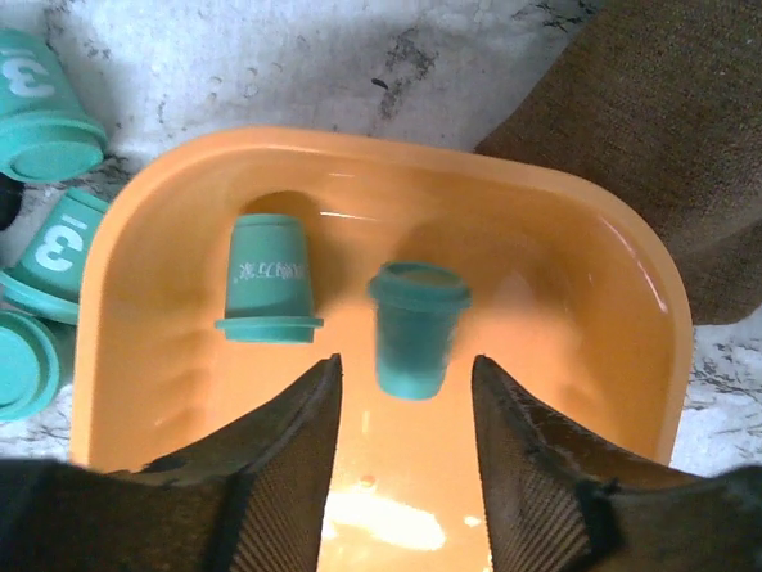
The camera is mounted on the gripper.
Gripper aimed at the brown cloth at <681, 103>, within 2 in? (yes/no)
No.
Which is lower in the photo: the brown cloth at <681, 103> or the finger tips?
The finger tips.
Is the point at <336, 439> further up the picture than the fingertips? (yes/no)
No.
